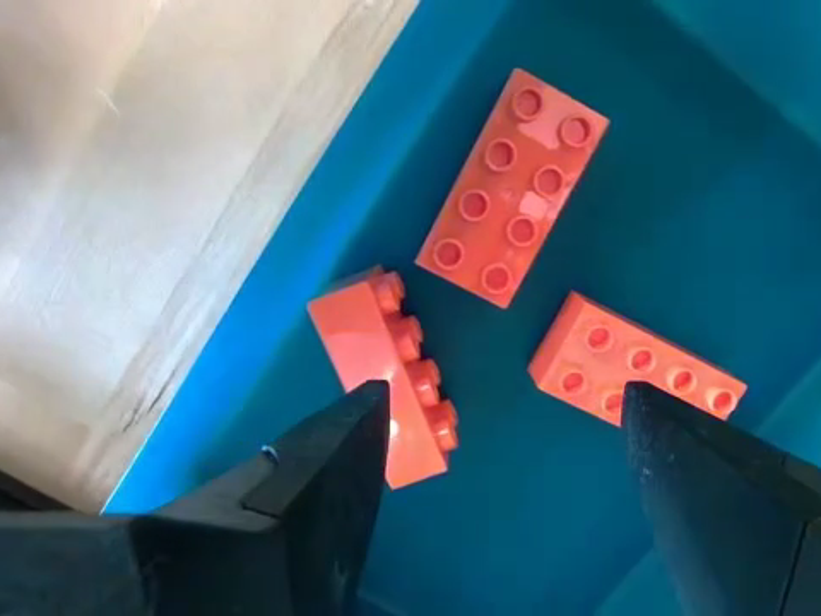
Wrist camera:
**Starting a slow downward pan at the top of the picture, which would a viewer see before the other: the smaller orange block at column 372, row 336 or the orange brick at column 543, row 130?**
The orange brick.

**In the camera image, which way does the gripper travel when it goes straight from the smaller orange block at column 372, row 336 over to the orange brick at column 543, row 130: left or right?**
Right.

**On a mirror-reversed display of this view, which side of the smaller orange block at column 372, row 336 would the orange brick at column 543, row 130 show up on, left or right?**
Left.

